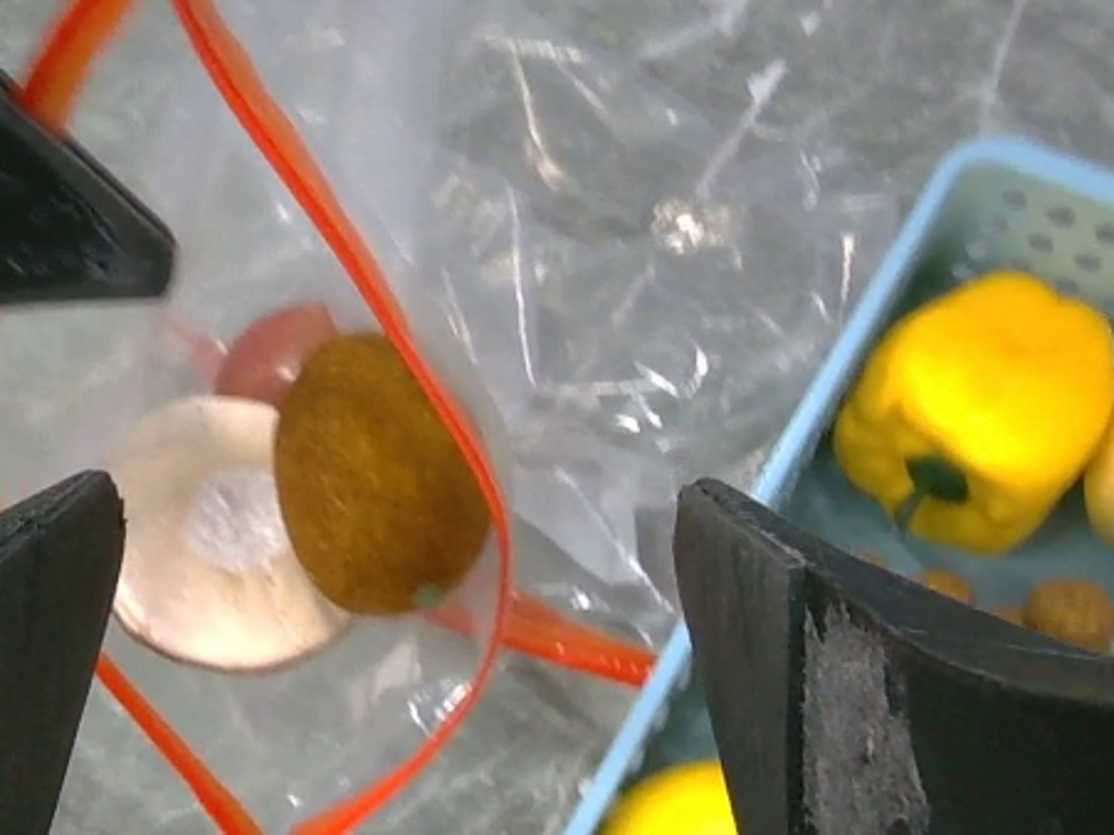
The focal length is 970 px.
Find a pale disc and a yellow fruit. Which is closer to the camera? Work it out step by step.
Pale disc: pixel (206, 534), depth ~ 24.5 cm
Yellow fruit: pixel (979, 398), depth ~ 28.6 cm
Compare the depths: 24.5 < 28.6
Closer: pale disc
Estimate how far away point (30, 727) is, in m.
0.11
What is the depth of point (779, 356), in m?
0.38
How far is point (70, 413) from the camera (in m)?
0.43
